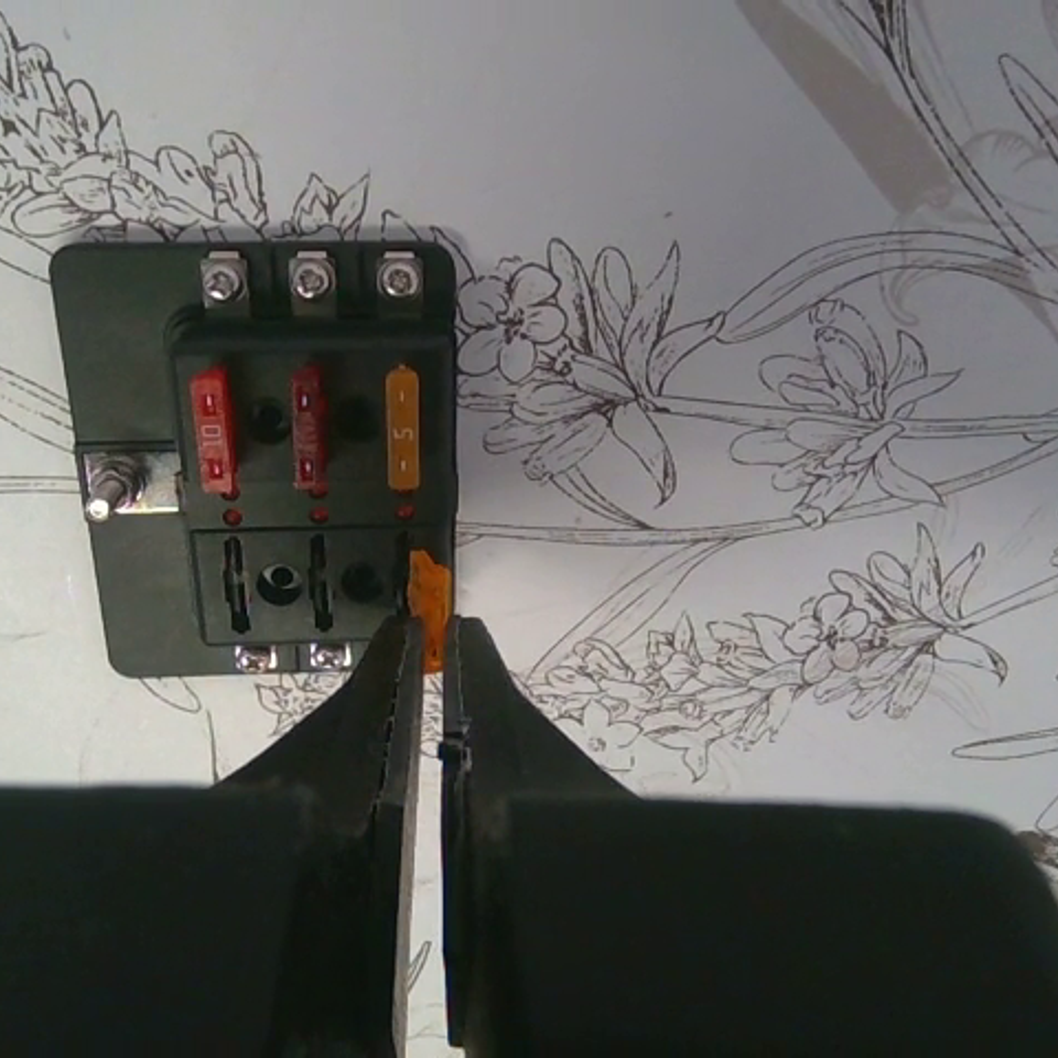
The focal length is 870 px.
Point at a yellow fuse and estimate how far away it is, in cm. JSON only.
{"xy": [402, 384], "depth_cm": 14.3}
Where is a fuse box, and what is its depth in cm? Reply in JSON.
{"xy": [261, 386], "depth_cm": 14.7}
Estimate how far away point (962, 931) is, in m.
0.031
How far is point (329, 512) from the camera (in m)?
0.156
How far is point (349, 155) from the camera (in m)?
0.149
